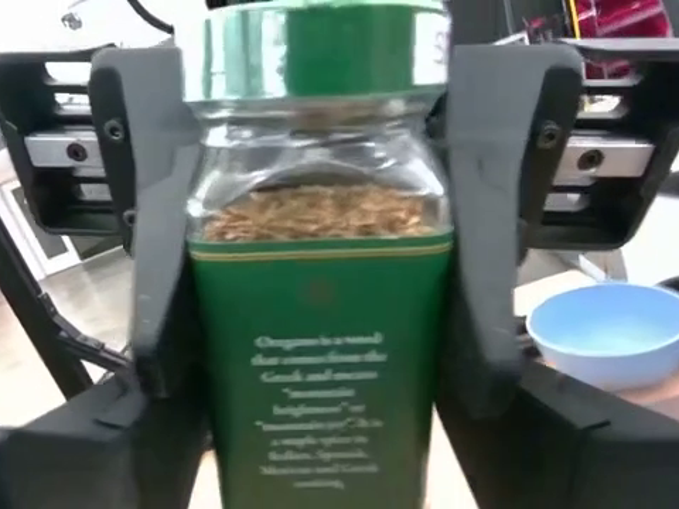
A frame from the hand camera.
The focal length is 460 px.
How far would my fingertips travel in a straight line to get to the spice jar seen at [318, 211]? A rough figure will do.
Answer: About 0.05 metres straight-line.
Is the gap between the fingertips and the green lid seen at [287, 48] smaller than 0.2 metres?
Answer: yes
